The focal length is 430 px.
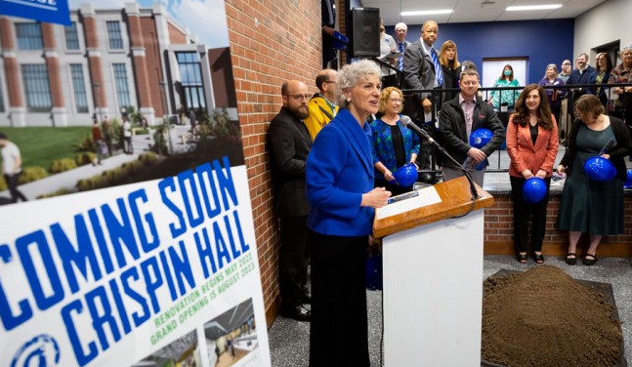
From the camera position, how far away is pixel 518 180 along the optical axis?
379 cm

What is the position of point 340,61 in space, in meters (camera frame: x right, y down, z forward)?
(0.43, -2.17, 7.56)

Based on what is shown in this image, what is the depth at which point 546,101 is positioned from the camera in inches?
142

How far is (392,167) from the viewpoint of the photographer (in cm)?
359

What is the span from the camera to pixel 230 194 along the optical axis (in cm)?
151

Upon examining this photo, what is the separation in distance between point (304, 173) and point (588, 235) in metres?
2.92

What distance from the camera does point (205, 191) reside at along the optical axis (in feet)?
4.59

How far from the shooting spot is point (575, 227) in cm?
375

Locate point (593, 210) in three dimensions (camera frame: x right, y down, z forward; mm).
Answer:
(2411, 234, 3683)

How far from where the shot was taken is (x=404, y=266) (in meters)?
1.64

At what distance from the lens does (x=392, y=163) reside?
141 inches

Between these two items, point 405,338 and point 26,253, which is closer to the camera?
point 26,253

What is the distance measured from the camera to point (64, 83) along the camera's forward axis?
1011 millimetres

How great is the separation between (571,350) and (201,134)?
2.24 m

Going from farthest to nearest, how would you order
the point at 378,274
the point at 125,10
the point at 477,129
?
the point at 477,129 → the point at 378,274 → the point at 125,10

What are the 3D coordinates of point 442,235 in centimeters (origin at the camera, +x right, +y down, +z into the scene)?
(48, 20, 161)

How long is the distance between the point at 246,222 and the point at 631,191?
3.92 metres

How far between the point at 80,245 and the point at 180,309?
0.39 metres

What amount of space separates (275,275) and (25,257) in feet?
7.46

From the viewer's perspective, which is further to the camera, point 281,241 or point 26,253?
point 281,241

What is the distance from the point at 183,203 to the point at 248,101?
1428mm

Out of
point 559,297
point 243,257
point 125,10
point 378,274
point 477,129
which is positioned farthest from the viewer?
point 477,129
